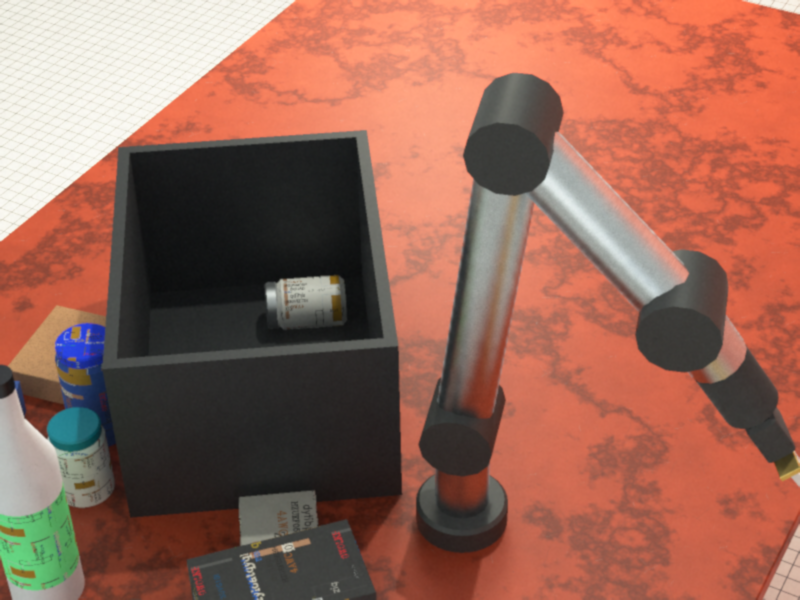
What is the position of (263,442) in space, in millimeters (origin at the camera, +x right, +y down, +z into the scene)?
(-145, 151, 1673)

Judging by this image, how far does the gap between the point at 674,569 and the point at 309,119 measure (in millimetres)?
969

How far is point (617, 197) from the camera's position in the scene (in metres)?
1.380

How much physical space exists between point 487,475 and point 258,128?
2.784 feet

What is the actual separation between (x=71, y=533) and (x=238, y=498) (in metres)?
0.203

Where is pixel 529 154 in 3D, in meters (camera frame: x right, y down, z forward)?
(0.110, -0.124, 1.342)

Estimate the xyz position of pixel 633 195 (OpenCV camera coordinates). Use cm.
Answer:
(32.2, -14.4, 217.1)

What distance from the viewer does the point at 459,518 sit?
1670 mm

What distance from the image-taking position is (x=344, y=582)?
5.145 feet

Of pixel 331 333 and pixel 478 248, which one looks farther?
pixel 331 333

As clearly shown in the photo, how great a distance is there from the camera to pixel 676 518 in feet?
5.614

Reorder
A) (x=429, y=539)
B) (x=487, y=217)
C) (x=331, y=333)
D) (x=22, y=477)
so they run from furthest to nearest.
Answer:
(x=331, y=333)
(x=429, y=539)
(x=22, y=477)
(x=487, y=217)

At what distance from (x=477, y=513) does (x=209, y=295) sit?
0.527 meters

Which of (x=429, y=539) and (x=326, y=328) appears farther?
(x=326, y=328)

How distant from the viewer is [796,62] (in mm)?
2431

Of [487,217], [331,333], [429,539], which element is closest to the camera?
[487,217]

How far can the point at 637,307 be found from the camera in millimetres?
1397

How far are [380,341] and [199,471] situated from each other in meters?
0.255

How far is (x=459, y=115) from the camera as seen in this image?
2.333 m

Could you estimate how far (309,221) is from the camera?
197.4cm

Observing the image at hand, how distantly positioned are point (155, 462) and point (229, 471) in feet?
0.262

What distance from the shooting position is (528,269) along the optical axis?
2049 mm
